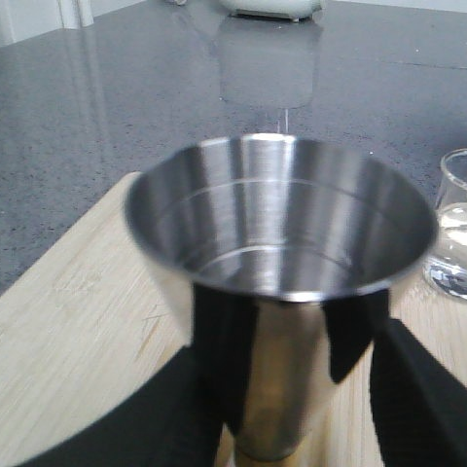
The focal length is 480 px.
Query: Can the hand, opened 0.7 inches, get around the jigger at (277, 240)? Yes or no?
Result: no
